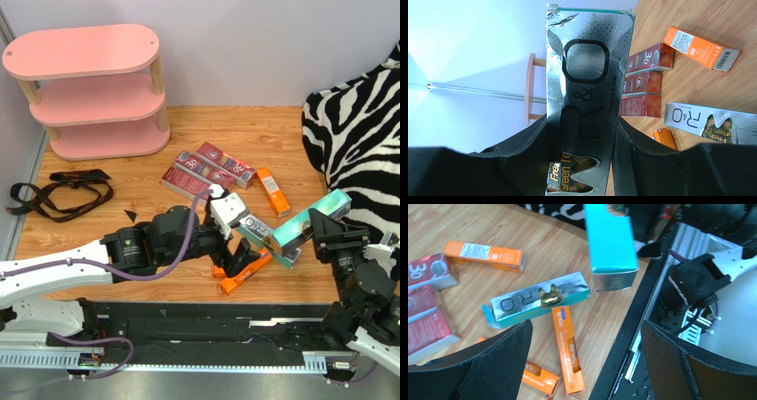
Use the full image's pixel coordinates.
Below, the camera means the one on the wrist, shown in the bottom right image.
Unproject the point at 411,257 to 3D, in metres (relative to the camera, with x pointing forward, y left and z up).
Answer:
(0.442, 0.370, 0.097)

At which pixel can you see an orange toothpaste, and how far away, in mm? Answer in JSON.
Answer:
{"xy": [568, 351], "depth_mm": 365}

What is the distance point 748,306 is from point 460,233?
71.7 centimetres

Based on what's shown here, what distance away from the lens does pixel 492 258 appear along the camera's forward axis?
42.4 cm

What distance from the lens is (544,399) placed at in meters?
0.363

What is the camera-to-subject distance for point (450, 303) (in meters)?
0.412

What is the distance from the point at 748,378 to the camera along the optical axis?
0.169 ft

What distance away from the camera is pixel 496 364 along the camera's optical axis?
93 mm

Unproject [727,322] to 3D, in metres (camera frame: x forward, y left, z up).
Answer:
(0.456, -0.338, -0.049)

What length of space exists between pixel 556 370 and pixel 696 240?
502 millimetres

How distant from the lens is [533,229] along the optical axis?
50.7 cm

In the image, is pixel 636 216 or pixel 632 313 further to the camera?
pixel 632 313

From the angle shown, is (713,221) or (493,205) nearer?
(713,221)

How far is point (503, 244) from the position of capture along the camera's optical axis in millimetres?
480

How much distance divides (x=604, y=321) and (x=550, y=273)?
162mm

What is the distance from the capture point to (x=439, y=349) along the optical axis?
37.0cm

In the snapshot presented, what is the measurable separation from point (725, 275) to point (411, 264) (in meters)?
0.575

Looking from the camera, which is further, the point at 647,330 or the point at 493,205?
the point at 493,205
